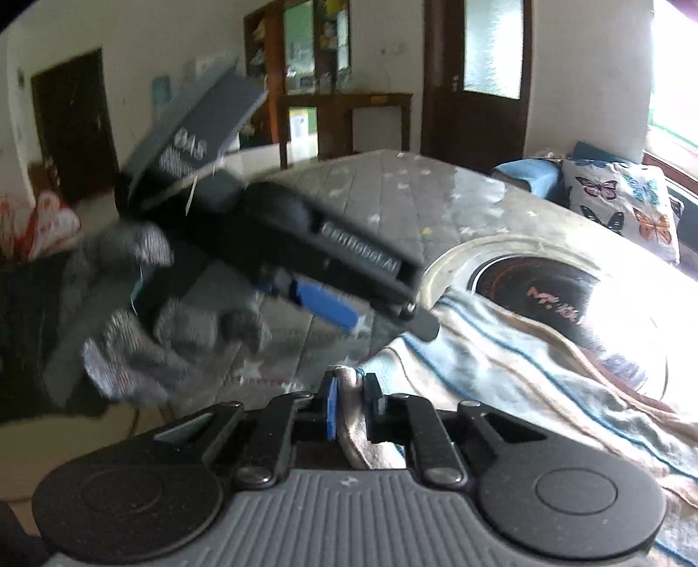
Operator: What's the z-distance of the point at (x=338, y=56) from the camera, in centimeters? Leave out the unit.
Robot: 272.3
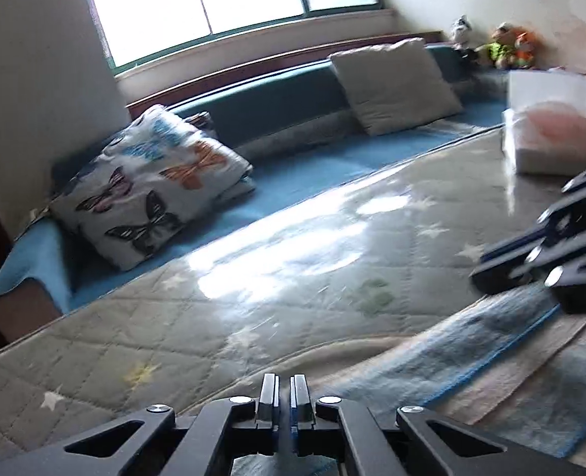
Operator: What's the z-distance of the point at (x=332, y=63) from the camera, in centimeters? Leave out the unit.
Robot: 171.7
